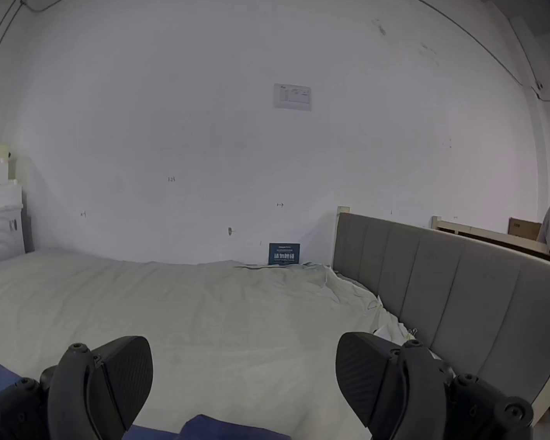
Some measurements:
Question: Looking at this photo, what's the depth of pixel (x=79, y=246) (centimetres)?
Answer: The depth is 105.8 cm.

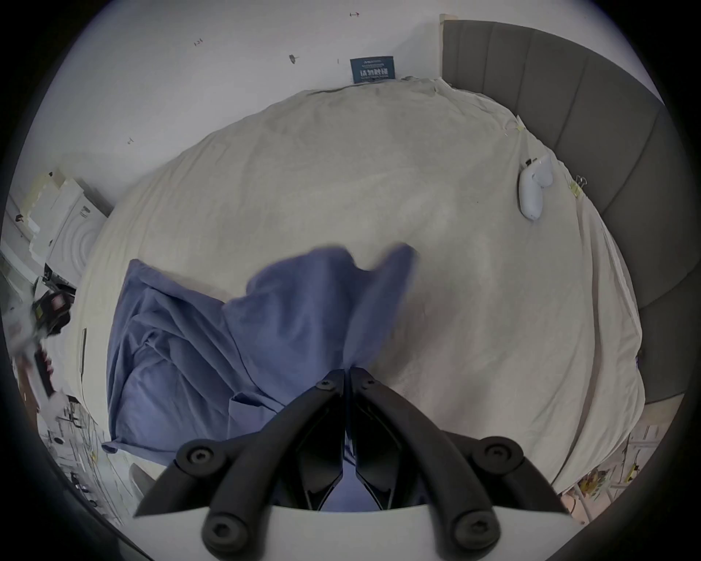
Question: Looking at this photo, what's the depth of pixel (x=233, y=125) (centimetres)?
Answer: The depth is 58.4 cm.

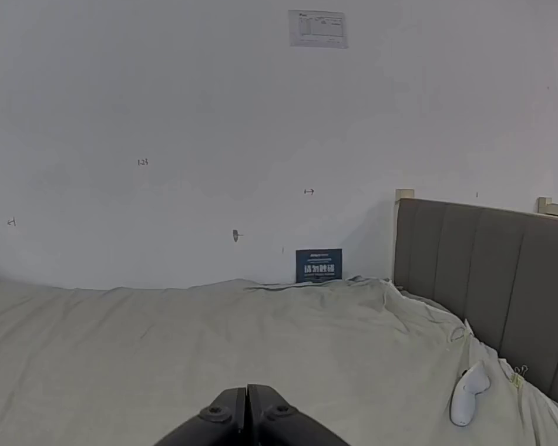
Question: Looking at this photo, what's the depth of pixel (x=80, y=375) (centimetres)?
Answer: The depth is 52.0 cm.

